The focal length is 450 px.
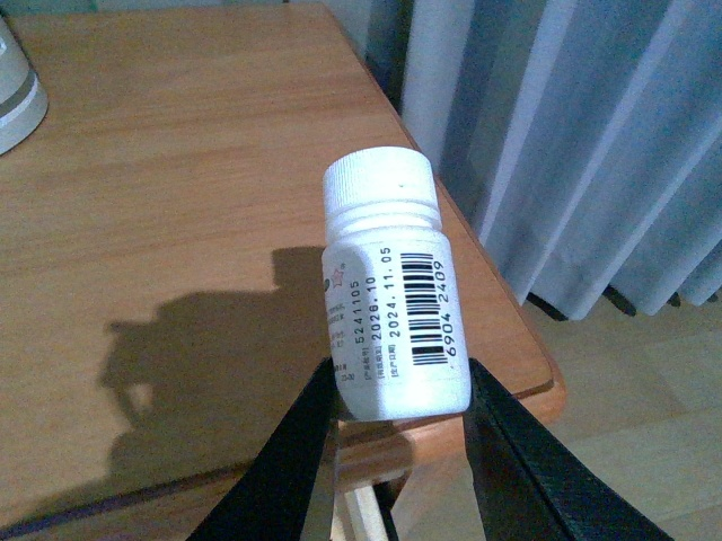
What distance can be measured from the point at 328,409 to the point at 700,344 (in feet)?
3.245

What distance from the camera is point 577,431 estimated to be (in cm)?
69.0

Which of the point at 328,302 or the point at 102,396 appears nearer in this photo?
the point at 328,302

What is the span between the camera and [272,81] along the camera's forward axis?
0.314 metres

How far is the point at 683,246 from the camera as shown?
647 mm

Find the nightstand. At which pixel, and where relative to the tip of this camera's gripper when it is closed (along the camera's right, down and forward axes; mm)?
(170, 225), offset (-98, -46, 112)

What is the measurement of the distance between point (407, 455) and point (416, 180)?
94mm

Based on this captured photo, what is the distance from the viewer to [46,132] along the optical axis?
0.844 ft

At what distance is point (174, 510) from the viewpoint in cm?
13.5

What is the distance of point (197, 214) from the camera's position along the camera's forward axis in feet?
0.717

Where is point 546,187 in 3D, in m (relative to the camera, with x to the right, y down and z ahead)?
(0.232, -0.111, 0.561)

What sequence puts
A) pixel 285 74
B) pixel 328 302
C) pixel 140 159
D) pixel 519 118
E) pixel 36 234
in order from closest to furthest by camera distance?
pixel 328 302
pixel 36 234
pixel 140 159
pixel 285 74
pixel 519 118

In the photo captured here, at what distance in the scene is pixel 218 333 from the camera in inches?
6.89

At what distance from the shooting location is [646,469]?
0.660 m

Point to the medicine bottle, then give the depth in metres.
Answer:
[389, 306], 0.086 metres

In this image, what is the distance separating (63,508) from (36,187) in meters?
0.166

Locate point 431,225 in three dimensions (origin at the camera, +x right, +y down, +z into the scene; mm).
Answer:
(15, -11, 96)

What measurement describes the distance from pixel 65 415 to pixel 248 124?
7.49 inches
